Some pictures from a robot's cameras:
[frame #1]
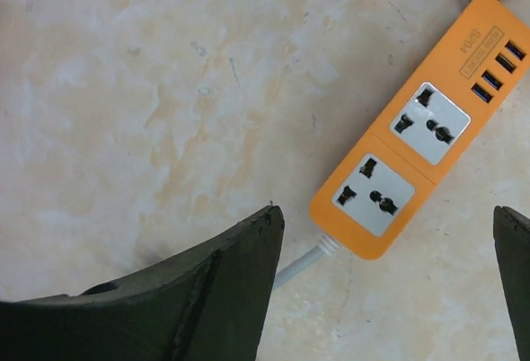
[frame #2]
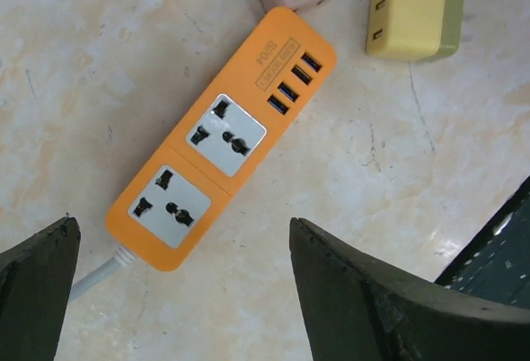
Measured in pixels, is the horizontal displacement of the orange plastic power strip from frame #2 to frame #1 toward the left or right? right
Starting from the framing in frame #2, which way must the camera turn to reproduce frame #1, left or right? left
